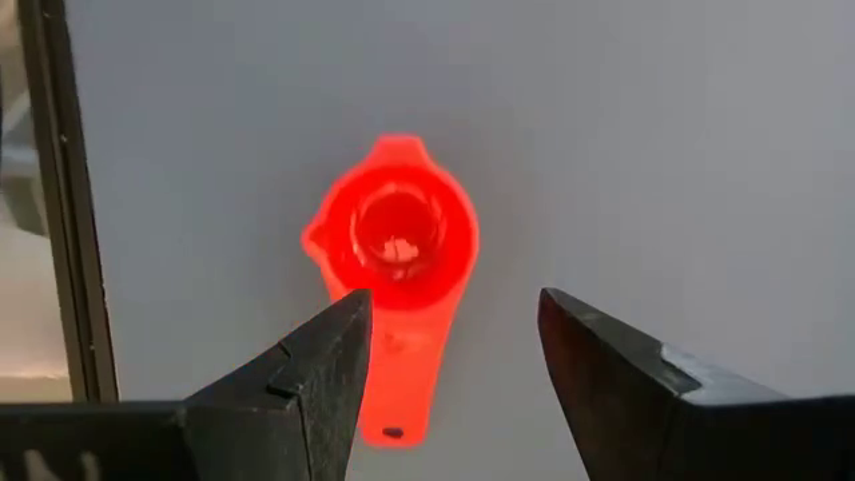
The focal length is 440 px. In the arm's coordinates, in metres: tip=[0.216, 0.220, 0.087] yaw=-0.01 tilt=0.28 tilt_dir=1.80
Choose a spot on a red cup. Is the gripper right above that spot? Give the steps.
Red cup: pixel (390, 234)
Going straight down, the gripper lands at: (465, 278)
Offset right in the image ≈ -0.031 m
Offset up in the image ≈ 0.016 m
Image right, in the arm's axes = (cos(yaw), sin(yaw)) = (cos(-0.01), sin(-0.01)) = (1.000, -0.010)
Image up, in the arm's axes = (-sin(yaw), cos(yaw)) = (0.010, 1.000)
Move = offset right × image right + offset up × image up = -0.031 × (1.000, -0.010) + 0.016 × (0.010, 1.000) = (-0.031, 0.016) m
Goal = tip + move = (0.216, 0.220) + (-0.031, 0.016) = (0.185, 0.236) m
Length of the move = √((-0.031)² + 0.016²) = 0.035 m
Lined up (within 0.02 m)? 0.035 ≥ 0.02, so no
